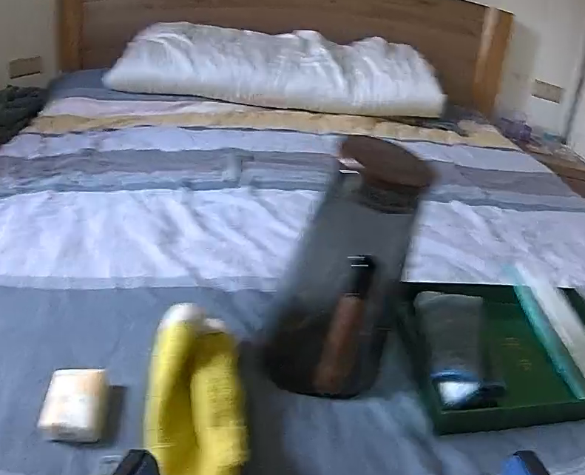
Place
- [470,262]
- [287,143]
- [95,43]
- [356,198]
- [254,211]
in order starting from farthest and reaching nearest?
[95,43] → [287,143] → [254,211] → [470,262] → [356,198]

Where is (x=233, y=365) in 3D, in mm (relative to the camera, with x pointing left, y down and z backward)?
(57, 119, -417)

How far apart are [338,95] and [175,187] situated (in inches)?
28.20

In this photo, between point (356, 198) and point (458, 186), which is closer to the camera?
point (356, 198)

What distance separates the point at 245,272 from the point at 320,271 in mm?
247

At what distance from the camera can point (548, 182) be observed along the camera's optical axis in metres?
1.139

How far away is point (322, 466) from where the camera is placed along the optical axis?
1.172 feet

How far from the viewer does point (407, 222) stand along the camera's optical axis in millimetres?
372

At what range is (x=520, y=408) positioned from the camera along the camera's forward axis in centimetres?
38.8

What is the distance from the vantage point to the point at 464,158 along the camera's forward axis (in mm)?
1220

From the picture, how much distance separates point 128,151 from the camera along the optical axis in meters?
1.087

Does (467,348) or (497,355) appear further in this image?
(497,355)

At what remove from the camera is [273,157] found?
106.8cm

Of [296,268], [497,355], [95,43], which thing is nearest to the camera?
[296,268]

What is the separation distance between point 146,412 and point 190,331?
8.8 centimetres

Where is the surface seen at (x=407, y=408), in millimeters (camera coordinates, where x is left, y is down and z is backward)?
(-116, 169, -426)

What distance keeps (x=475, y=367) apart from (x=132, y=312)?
1.295 ft

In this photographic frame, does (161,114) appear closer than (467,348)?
No

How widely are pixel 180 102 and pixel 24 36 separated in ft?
3.216

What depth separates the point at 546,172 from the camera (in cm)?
121.3

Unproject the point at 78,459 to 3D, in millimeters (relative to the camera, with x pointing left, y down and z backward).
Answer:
(194, 185, -338)

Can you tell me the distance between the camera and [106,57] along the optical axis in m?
1.705

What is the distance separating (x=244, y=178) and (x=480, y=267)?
49.3 cm
